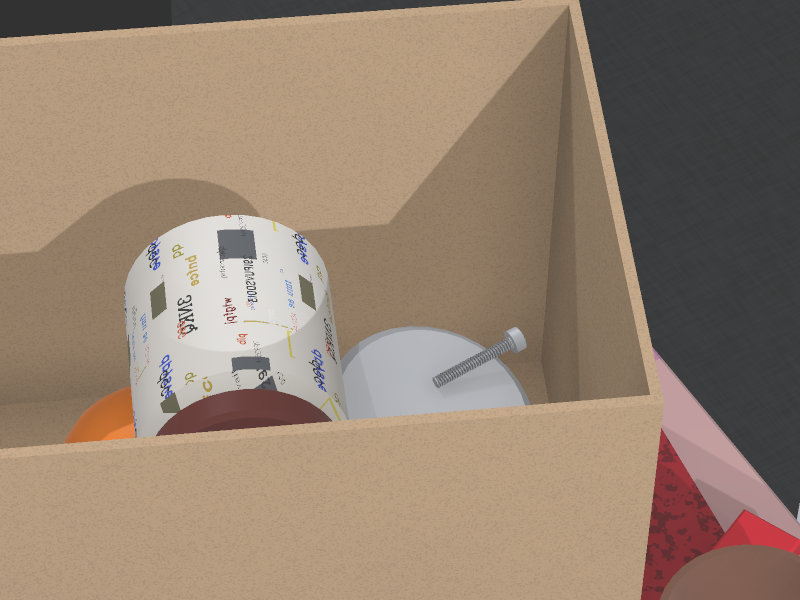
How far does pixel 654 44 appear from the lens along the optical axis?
2884 millimetres

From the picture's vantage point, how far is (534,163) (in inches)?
58.80

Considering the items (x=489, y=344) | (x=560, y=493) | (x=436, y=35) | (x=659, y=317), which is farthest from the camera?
(x=659, y=317)

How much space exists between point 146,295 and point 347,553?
0.457 feet

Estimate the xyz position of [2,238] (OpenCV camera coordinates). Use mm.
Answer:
(-159, -25, 1489)

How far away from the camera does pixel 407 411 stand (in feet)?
4.728

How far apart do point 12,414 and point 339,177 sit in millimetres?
188

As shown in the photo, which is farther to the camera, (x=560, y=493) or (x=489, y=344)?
(x=489, y=344)

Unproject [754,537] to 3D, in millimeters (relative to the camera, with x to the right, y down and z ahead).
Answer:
(143, 96, 1504)

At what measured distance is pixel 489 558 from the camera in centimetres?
136.0

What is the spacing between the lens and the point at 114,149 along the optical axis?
145.7 cm

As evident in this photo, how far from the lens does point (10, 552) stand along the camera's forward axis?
1322 millimetres

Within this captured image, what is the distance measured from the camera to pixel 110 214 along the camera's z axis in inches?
58.51

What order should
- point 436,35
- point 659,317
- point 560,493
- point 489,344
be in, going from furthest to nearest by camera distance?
point 659,317 → point 489,344 → point 436,35 → point 560,493

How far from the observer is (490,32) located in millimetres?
1432

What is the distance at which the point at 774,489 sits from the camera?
2.610 meters

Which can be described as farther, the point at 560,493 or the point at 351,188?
the point at 351,188

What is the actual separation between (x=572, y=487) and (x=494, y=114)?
196mm

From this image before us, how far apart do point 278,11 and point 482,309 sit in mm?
1364

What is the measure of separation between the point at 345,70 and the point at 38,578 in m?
0.240

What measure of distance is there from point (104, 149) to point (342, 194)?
10.1 cm

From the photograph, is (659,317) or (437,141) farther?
(659,317)

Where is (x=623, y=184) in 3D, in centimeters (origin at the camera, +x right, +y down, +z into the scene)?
(16.7, -8.7, 279.1)
